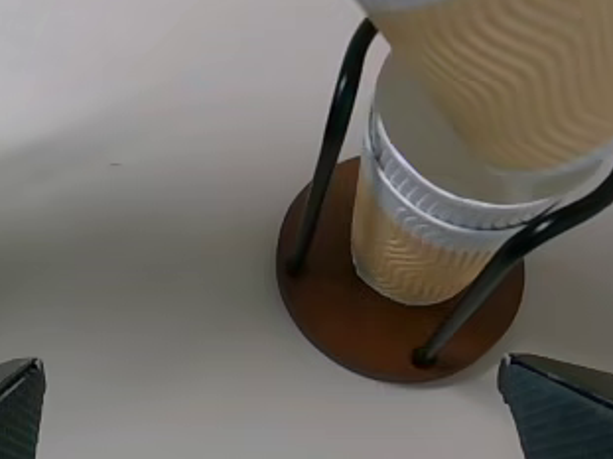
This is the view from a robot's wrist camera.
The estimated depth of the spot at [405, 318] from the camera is 34 cm.
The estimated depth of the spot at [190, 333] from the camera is 33 cm.
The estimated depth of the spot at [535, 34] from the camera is 19 cm.
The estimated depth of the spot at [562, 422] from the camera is 9 cm.
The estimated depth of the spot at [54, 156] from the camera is 36 cm.
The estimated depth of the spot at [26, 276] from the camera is 33 cm.
